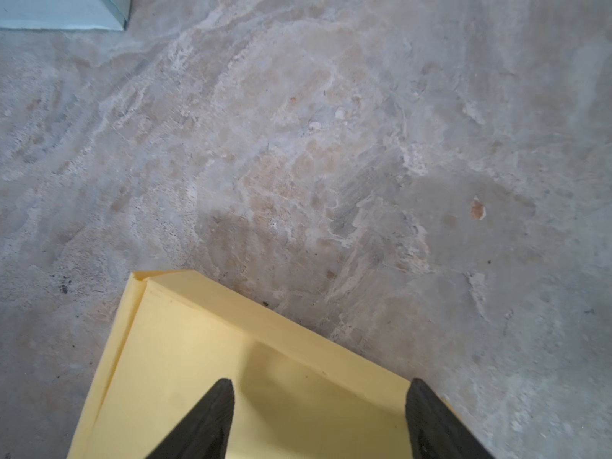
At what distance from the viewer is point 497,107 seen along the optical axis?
14.5cm

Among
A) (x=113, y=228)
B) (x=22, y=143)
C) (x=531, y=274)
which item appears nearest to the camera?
(x=531, y=274)

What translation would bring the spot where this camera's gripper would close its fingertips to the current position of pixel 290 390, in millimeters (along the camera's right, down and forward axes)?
(-8, 3, 8)

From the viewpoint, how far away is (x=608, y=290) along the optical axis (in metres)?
0.125

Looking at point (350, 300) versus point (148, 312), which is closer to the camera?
point (148, 312)

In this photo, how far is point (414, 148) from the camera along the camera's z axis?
0.493 feet

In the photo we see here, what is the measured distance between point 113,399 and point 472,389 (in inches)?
6.80

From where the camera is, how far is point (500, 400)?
12.6 cm

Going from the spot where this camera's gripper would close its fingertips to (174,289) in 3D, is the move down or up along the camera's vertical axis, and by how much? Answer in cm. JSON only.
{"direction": "up", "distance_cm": 3.2}

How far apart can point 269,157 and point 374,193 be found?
6.8cm

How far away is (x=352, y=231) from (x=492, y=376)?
103 mm

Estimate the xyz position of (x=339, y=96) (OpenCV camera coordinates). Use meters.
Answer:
(0.020, -0.075, 0.161)

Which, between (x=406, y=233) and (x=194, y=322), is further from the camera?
(x=406, y=233)

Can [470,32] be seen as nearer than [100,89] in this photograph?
Yes

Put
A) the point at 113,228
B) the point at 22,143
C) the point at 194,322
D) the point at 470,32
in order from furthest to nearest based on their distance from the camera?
the point at 22,143 > the point at 113,228 > the point at 470,32 > the point at 194,322

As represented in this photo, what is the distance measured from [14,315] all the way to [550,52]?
0.367 m

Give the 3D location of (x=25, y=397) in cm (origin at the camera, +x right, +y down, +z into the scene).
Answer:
(-18.9, 10.5, 17.2)

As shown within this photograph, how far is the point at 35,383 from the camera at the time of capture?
17.2 centimetres

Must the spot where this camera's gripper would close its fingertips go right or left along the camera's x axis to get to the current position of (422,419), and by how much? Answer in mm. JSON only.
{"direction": "right", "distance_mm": 34}

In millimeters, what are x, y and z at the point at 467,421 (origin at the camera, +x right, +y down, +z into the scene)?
(86, 95, 128)

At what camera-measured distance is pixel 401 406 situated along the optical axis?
0.324ft

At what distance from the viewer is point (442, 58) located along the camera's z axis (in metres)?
0.154

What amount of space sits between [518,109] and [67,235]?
0.290 metres

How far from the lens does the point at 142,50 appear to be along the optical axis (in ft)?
0.617

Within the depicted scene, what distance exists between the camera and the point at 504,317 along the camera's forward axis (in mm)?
131

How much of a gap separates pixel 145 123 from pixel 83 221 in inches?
2.94

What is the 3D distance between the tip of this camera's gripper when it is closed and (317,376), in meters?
0.008
